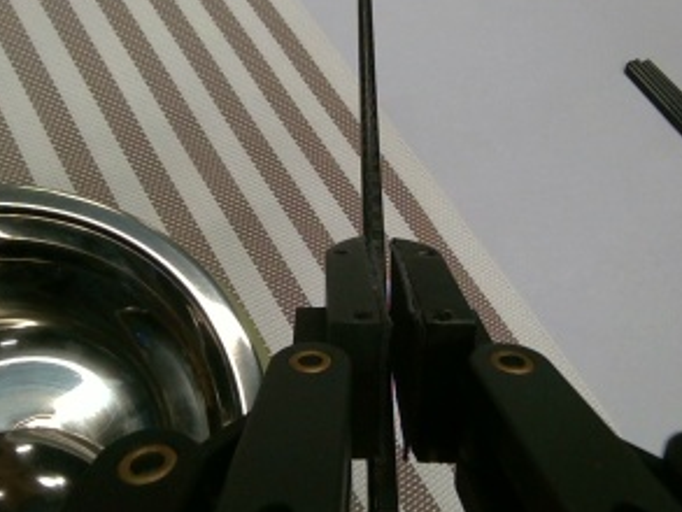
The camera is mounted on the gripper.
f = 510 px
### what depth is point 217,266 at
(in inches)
7 in

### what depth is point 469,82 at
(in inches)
10 in

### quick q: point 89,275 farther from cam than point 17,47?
no

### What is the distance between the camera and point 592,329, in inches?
9 in

